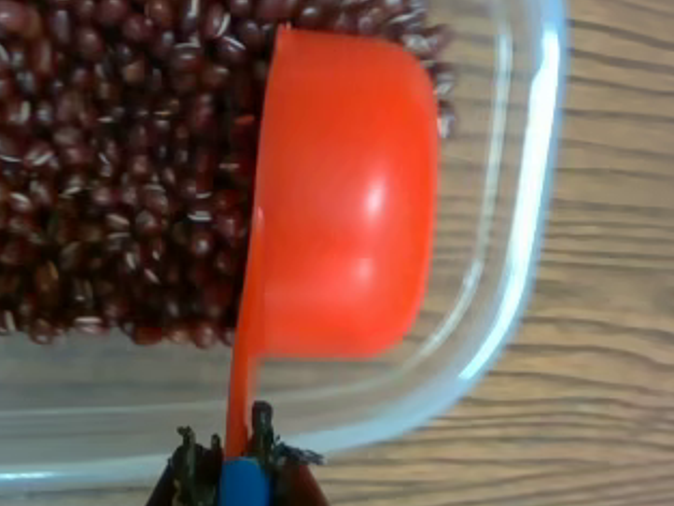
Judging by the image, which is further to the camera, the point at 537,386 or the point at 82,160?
the point at 537,386

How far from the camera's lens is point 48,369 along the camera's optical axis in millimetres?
182

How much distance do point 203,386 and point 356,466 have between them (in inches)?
2.46

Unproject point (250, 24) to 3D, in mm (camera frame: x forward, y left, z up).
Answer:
(138, 18, 46)

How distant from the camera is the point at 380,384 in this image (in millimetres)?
225

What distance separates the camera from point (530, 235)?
233 millimetres

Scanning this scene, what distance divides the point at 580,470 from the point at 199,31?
225 mm

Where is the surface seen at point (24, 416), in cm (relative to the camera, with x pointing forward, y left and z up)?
(18.2, 8.5, -4.4)

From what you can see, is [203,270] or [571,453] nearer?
[203,270]

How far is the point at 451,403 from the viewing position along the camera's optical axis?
0.790ft

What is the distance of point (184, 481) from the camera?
0.255 ft

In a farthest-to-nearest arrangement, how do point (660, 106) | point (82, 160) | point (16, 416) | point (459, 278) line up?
point (660, 106)
point (459, 278)
point (16, 416)
point (82, 160)

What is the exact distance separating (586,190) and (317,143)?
6.58 inches

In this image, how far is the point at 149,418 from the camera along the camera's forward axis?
0.20m

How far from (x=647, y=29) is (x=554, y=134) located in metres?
0.05

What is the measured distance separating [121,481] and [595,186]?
0.18m

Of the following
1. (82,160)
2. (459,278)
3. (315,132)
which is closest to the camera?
(315,132)

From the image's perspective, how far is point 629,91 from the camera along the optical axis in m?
0.25

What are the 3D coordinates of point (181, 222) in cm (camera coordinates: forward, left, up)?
(14.4, 3.3, 0.6)

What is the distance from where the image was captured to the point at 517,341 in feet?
0.82

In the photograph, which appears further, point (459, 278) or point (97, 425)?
point (459, 278)

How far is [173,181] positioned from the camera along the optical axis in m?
0.14

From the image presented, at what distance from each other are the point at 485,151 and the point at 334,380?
3.34 inches
